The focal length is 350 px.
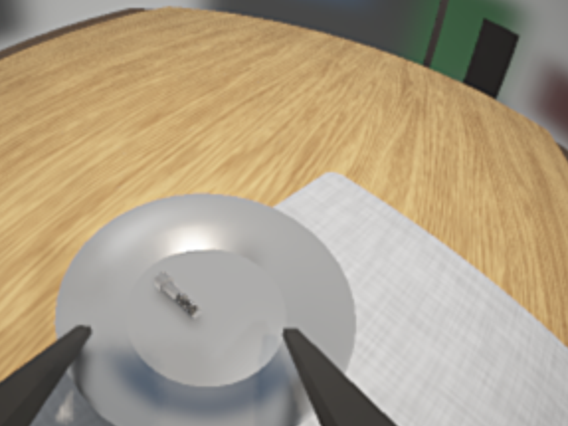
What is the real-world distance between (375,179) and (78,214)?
0.23m

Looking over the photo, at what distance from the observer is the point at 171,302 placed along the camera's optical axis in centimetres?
16.0

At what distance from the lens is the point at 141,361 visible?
13.4cm

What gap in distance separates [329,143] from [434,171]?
110mm

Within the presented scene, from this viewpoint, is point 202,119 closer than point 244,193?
No

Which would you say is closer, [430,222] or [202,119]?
[430,222]

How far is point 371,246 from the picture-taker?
22.3 cm

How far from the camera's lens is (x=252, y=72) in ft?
1.41

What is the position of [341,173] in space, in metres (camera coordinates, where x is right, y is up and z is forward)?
(0.048, 0.033, 0.284)

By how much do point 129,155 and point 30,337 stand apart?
0.17 meters

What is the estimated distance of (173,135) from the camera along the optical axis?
0.28 meters

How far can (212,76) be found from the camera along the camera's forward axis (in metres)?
0.40

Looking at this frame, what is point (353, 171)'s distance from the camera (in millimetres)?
290

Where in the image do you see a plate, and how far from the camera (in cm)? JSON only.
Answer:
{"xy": [218, 351], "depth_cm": 14.7}

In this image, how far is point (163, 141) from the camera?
275 millimetres

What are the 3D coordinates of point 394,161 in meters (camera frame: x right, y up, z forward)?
(0.107, 0.049, 0.319)

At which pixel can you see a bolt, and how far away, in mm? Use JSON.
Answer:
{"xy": [177, 294], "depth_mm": 156}

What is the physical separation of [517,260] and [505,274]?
0.03 metres
